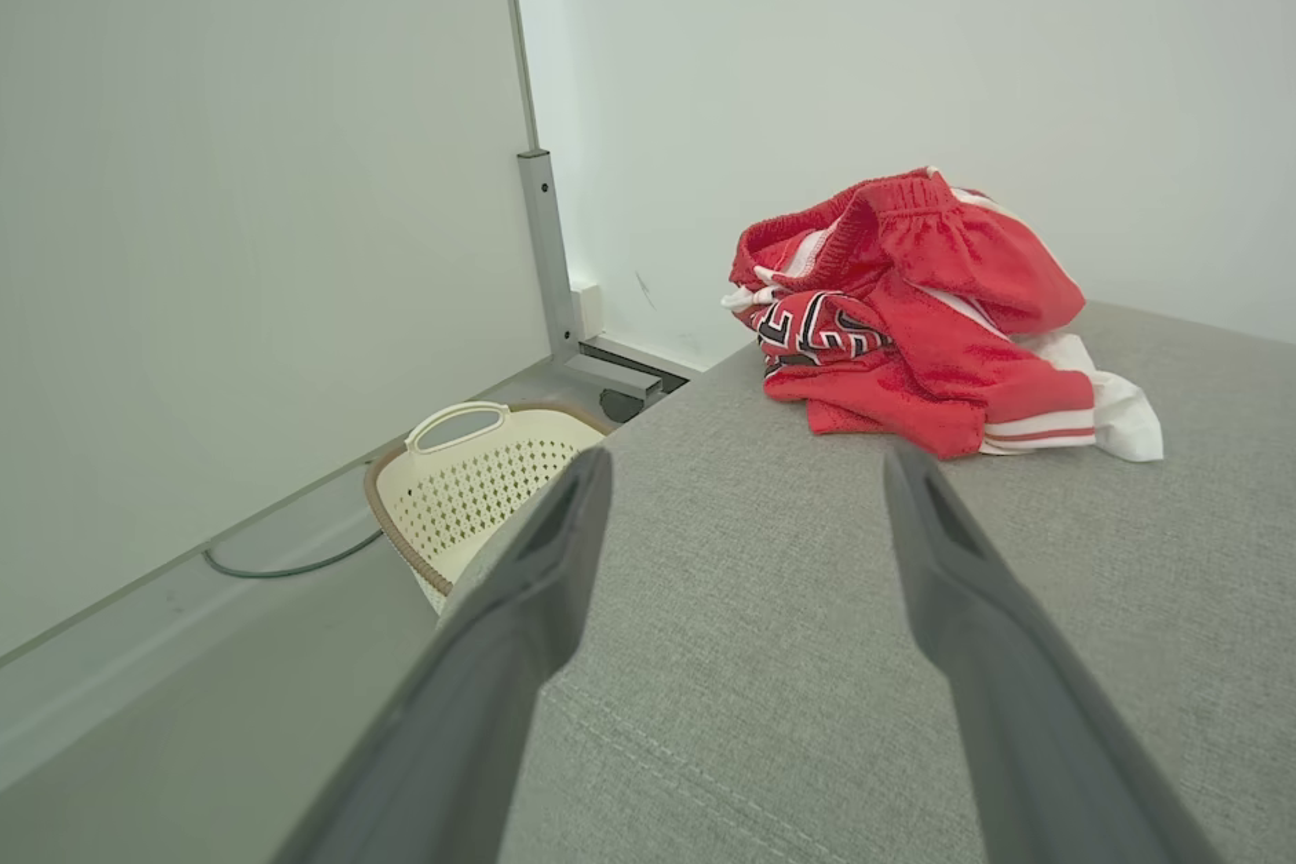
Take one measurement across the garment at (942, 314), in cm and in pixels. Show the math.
Actual size: about 19.0 cm
Opposite edges: (758, 337), (1082, 297)
Apparent size = sqrt((1082 - 758)^2 + (337 - 297)^2) = 326 px
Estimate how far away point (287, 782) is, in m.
0.570
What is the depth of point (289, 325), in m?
0.699
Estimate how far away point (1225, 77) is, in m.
0.547
